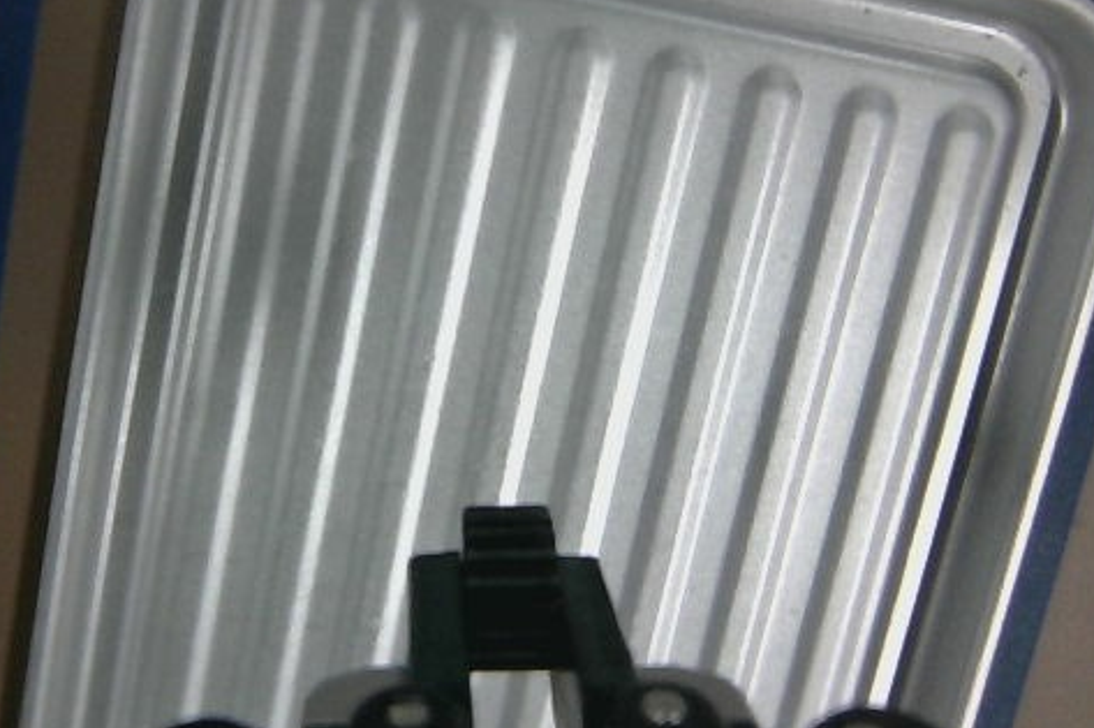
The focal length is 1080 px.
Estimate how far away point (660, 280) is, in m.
0.228
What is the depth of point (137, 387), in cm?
23.4
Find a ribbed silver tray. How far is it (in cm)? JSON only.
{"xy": [681, 225], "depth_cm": 22.6}
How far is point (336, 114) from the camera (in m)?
0.225
